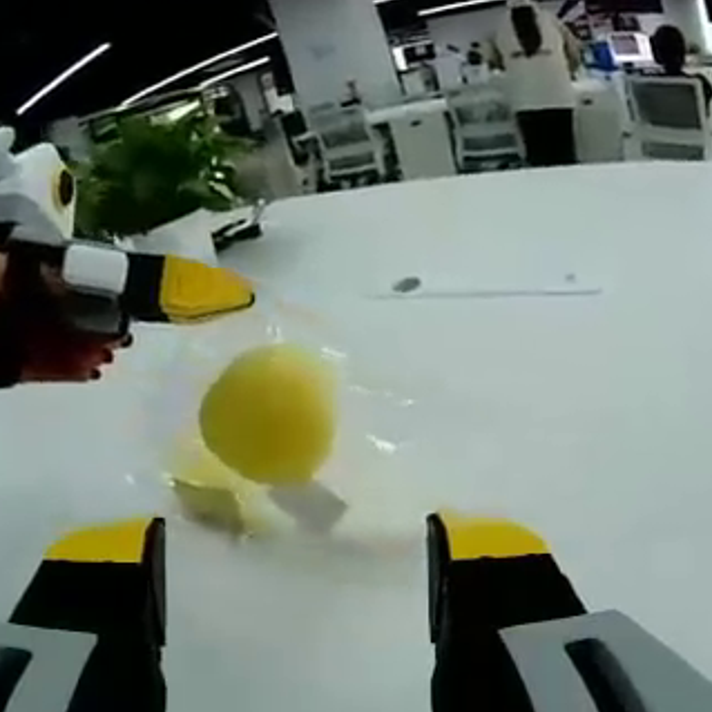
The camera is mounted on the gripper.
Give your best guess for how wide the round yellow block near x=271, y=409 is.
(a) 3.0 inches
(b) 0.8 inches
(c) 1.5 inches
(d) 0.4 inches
a
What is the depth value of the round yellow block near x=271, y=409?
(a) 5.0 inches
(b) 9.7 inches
b
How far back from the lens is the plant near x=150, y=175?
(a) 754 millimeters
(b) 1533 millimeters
a
